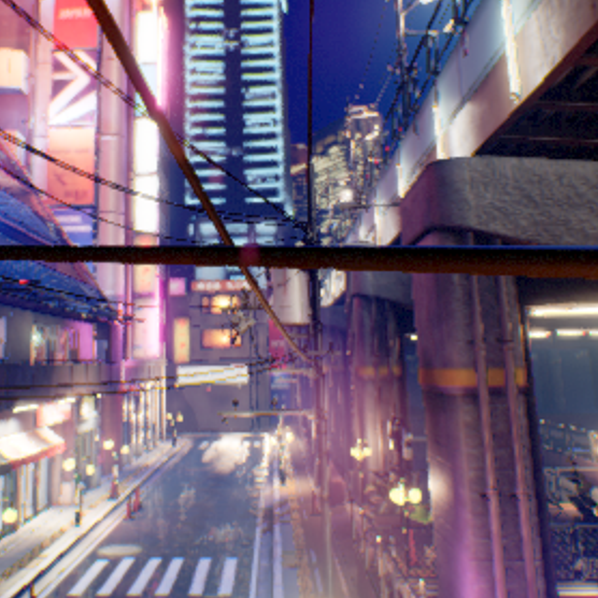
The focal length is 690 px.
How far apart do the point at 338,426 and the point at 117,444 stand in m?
18.4

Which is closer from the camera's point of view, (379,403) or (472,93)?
(472,93)

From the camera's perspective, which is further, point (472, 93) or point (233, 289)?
point (233, 289)

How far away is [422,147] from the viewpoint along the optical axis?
18.2 m

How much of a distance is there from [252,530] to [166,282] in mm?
29717

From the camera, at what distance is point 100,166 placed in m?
36.7

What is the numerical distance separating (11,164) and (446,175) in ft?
76.7

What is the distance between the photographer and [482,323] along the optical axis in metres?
14.3

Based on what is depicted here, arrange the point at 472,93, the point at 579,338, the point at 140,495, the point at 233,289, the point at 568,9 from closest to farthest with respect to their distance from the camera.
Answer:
the point at 568,9
the point at 472,93
the point at 140,495
the point at 579,338
the point at 233,289

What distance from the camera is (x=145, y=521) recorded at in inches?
1010

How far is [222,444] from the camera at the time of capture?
50.0 m

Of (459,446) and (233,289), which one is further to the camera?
(233,289)

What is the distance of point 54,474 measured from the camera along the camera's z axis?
27.4 metres

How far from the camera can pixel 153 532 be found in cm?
2405

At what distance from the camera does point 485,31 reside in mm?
12604

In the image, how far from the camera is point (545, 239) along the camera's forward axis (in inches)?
548

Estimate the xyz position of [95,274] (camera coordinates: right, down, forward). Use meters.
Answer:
(-10.95, -1.45, 36.02)

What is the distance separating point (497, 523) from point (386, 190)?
43.0 feet

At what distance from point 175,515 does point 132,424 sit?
1624 cm

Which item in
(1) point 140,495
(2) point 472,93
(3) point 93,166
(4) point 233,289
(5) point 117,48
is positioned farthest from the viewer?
(4) point 233,289

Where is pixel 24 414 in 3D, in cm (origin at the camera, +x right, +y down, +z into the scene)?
(-915, 370, 2267)

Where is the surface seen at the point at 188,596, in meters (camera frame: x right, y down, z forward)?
(-2.78, 7.06, 17.58)

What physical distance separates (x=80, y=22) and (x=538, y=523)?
34.1 metres
